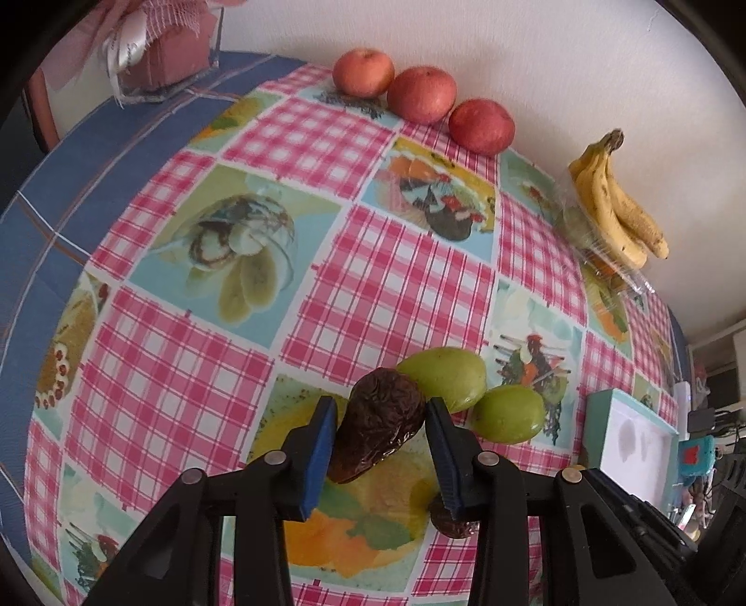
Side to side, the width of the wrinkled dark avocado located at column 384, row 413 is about 0.026 m.
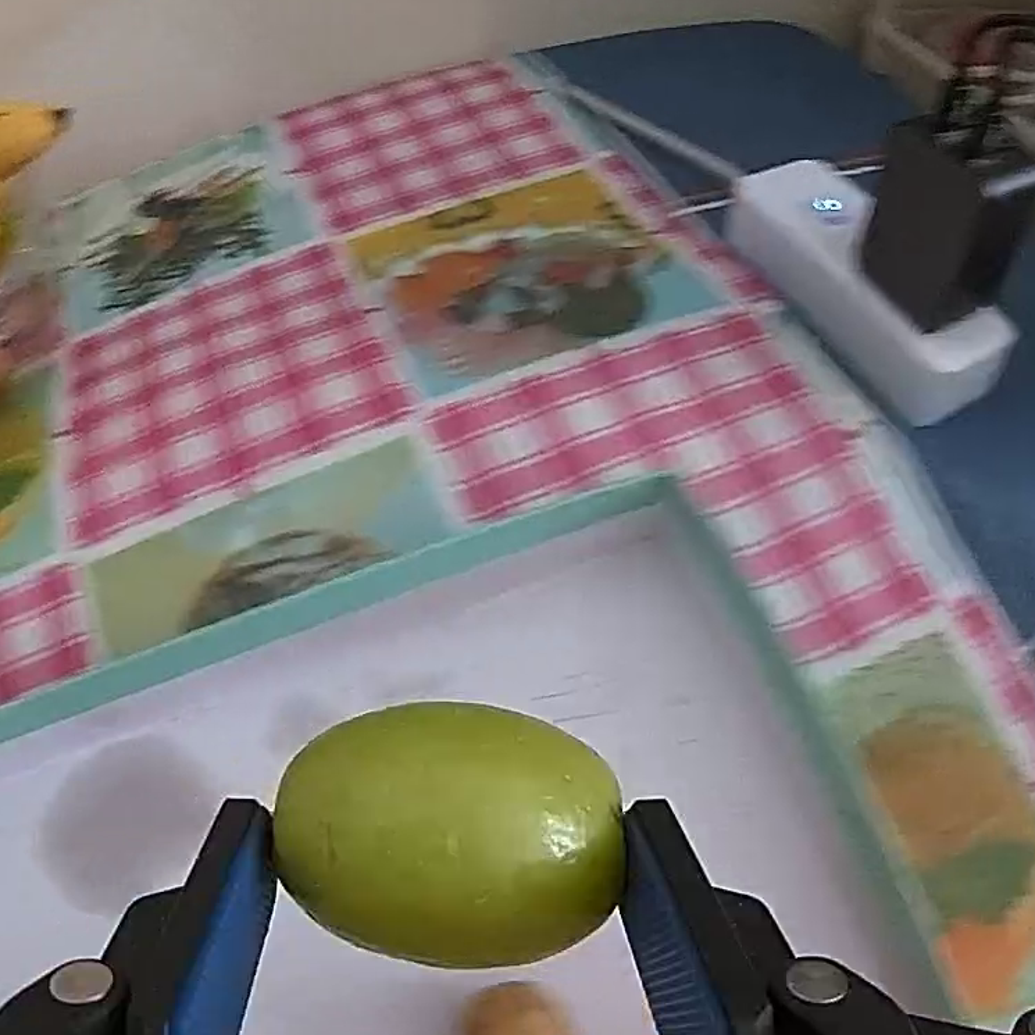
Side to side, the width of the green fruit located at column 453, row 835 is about 0.046 m.
